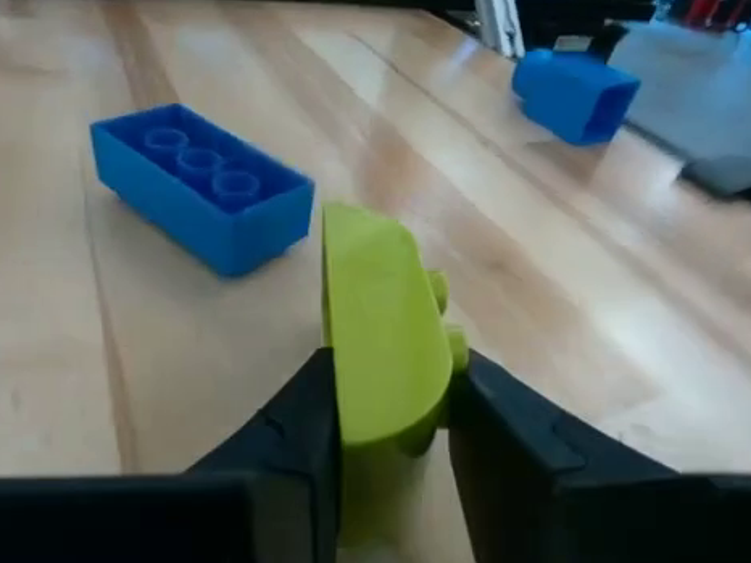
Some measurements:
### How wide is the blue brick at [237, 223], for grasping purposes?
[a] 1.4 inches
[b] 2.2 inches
a

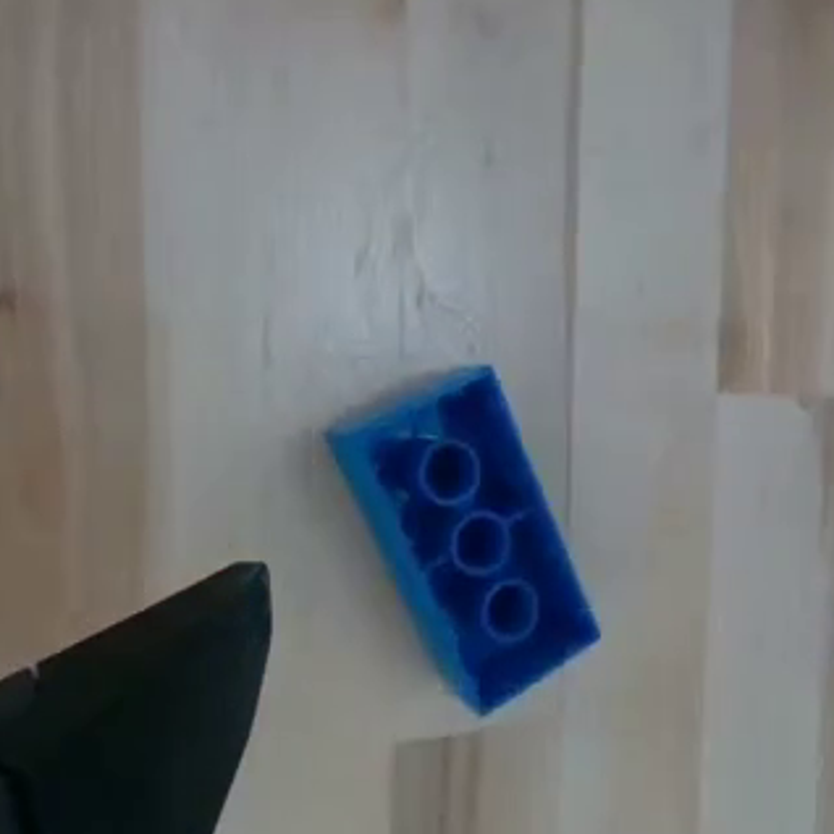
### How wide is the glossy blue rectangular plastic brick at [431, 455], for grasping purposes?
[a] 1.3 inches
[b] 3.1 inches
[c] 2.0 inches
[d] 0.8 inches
a

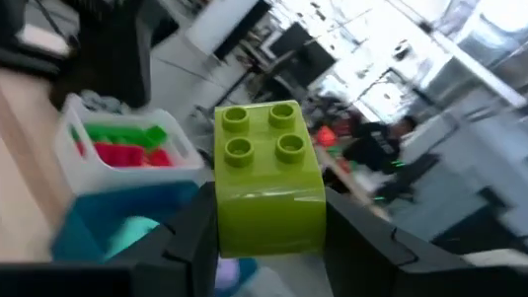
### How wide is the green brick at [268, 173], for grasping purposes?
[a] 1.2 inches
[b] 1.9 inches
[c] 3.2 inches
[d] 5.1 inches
a

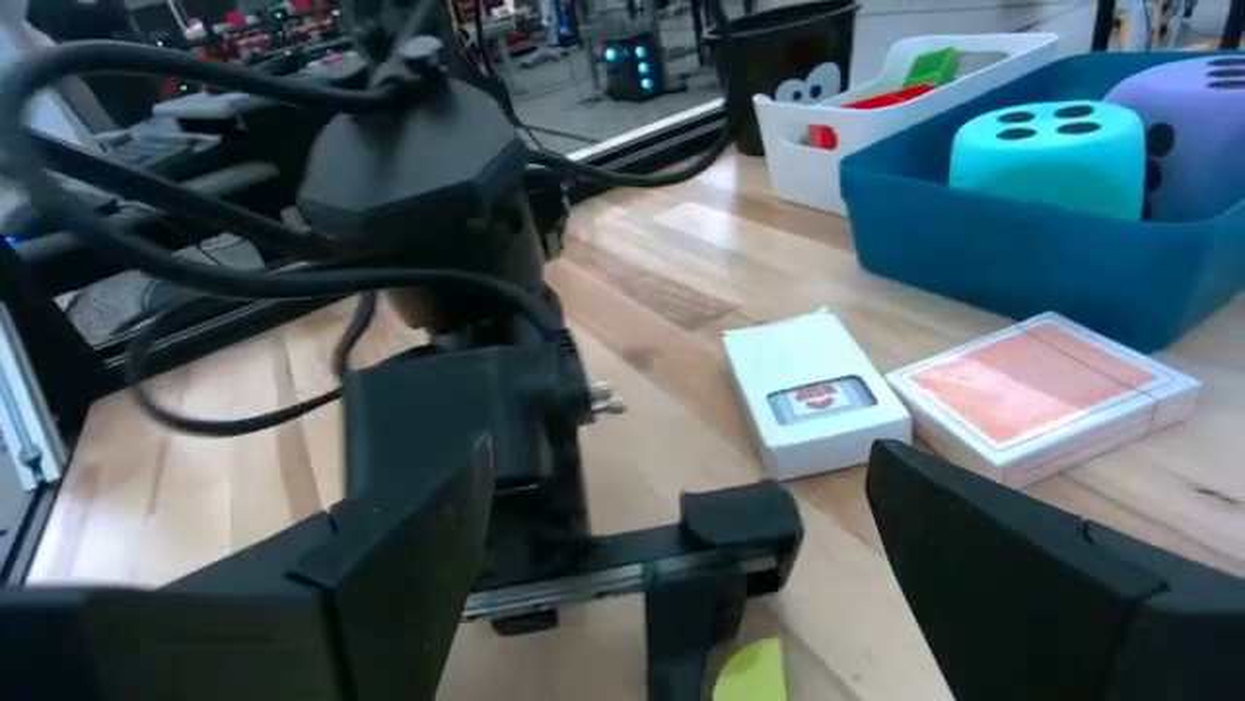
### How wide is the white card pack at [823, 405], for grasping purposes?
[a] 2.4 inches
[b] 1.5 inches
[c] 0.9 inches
a

